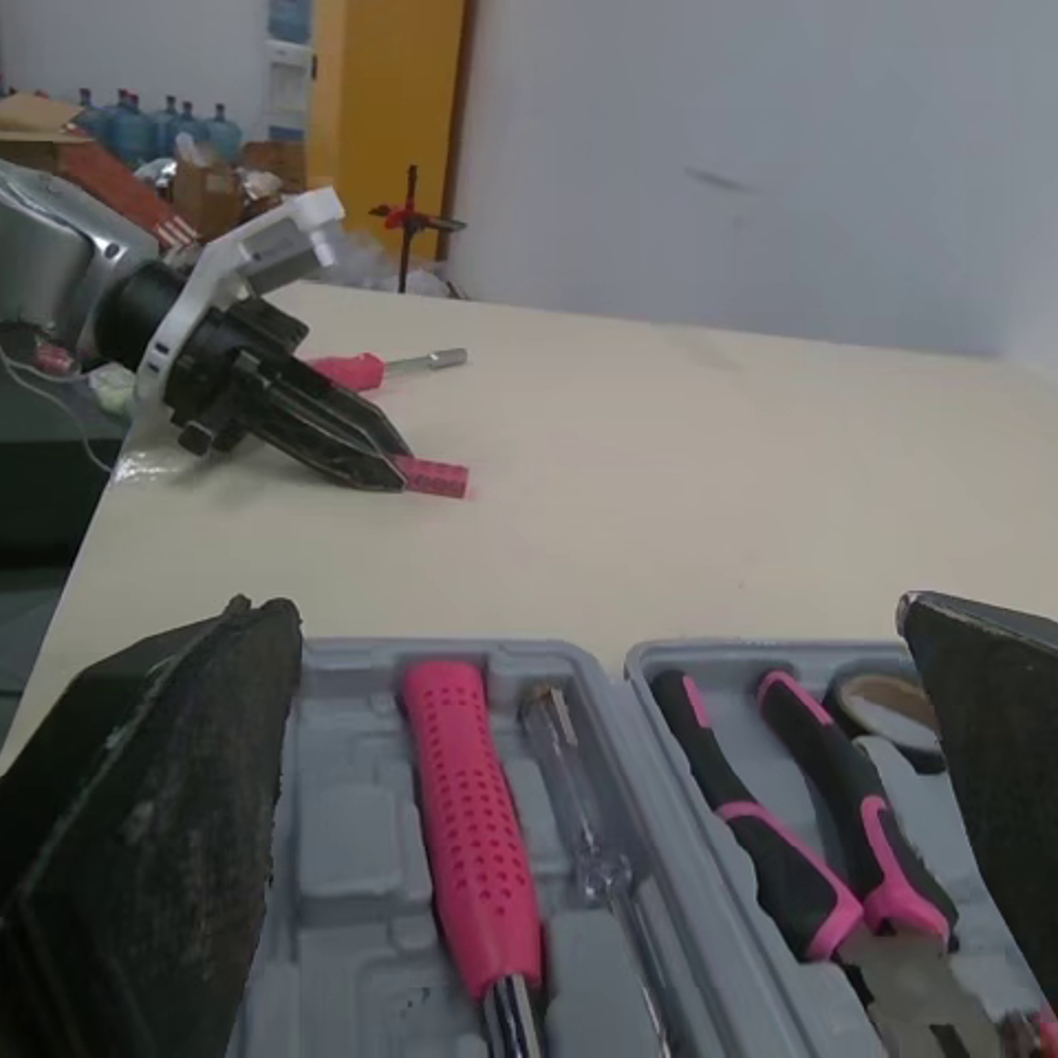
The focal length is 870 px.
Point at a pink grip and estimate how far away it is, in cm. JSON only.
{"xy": [486, 898], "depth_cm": 18.5}
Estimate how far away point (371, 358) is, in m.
0.490
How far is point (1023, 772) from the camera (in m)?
0.077
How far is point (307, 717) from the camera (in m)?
0.242
